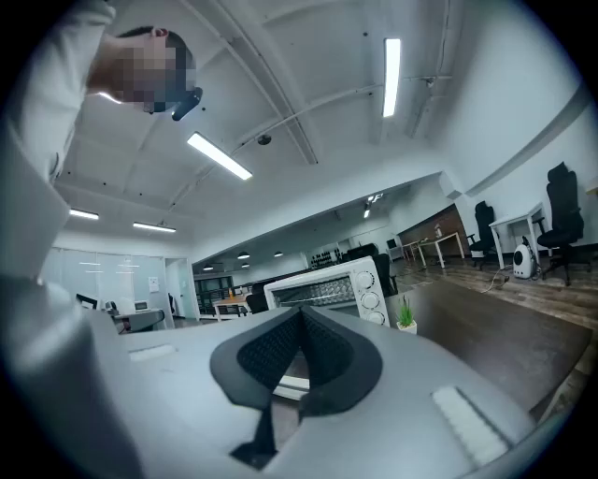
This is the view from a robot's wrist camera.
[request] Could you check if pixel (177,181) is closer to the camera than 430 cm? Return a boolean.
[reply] True
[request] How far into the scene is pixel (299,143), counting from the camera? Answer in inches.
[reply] 98.0 in
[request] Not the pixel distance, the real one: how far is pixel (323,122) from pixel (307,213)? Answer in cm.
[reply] 187.2 cm
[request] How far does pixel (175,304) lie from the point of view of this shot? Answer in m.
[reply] 4.394 m
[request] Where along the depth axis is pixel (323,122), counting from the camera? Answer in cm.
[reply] 212.9 cm
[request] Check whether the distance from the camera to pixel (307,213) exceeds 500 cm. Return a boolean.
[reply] False
